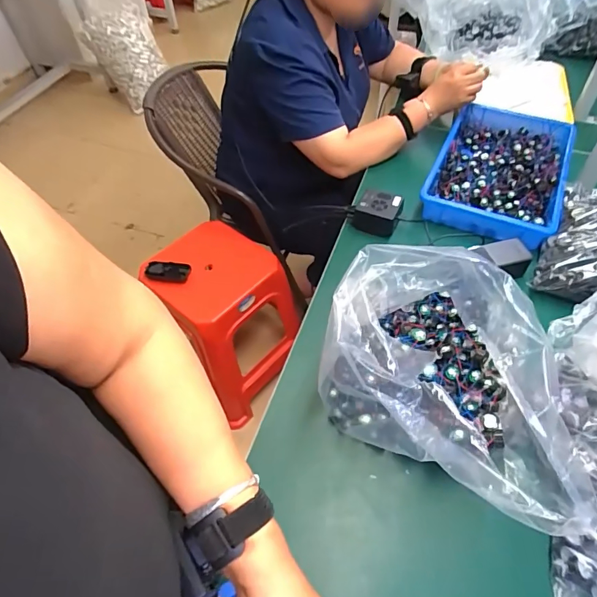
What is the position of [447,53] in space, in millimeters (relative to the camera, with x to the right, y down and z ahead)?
(445, -726, 1299)

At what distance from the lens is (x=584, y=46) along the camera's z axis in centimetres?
126.3

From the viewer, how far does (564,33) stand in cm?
126.1

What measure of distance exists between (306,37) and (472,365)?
2.565 ft

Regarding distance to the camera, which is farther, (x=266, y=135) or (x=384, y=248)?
(x=266, y=135)

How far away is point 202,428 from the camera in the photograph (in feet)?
1.035

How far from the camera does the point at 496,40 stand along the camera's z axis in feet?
4.070

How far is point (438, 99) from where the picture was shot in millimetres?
948

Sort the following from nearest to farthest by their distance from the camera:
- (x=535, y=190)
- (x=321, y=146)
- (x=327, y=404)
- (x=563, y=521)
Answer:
(x=563, y=521) < (x=327, y=404) < (x=535, y=190) < (x=321, y=146)

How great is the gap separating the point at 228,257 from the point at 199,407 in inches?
34.60

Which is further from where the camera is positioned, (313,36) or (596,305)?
(313,36)

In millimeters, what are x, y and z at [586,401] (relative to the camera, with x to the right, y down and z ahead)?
(356, 127, 514)

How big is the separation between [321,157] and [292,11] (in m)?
0.304

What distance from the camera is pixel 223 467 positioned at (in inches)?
12.30

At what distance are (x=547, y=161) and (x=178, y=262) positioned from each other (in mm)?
875

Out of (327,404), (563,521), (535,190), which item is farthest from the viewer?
(535,190)

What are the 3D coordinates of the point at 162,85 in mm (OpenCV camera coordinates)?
(-406, -636, 1344)

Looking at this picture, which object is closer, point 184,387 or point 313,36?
point 184,387

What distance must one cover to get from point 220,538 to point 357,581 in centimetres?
27.4

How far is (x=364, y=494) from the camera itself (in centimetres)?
53.8

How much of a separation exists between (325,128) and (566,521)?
82.1 cm

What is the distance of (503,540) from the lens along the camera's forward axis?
19.59 inches

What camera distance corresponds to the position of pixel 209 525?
30.3 centimetres
